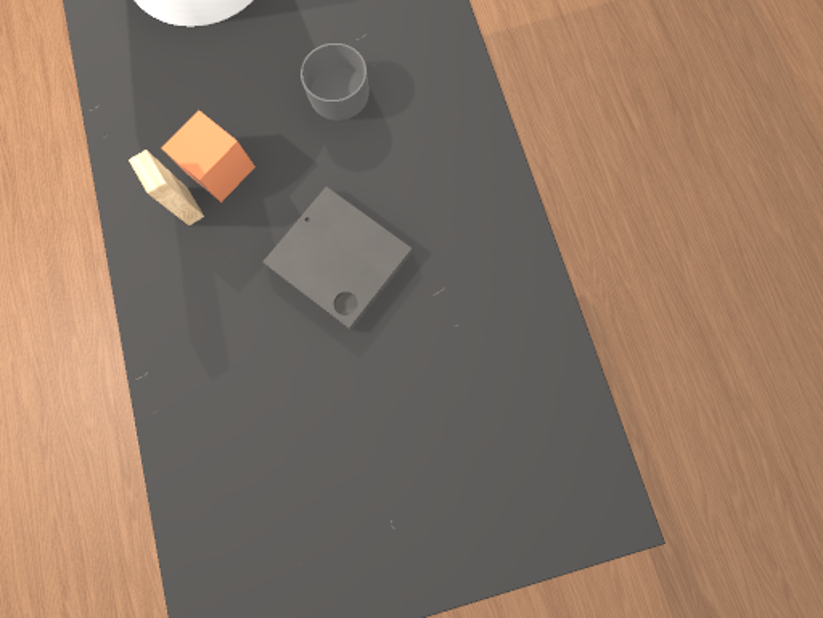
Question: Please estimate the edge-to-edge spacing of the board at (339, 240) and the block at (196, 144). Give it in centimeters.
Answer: 9 centimeters

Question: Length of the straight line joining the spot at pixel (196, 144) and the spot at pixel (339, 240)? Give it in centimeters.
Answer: 18 centimeters

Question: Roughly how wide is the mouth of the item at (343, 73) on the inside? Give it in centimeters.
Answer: 7 centimeters

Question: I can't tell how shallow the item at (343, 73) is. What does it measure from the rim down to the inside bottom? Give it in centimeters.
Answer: 4 centimeters

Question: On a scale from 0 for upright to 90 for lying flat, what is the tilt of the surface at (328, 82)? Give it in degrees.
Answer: 90 degrees

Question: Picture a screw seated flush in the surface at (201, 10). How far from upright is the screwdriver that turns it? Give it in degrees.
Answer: 88 degrees

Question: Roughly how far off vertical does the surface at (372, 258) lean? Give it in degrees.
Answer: 90 degrees

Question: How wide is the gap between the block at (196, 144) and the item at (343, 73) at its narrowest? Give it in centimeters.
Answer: 10 centimeters

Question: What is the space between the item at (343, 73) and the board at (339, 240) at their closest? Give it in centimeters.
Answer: 9 centimeters

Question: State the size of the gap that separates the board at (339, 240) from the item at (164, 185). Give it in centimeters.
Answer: 10 centimeters

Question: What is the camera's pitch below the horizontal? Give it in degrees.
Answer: 79 degrees

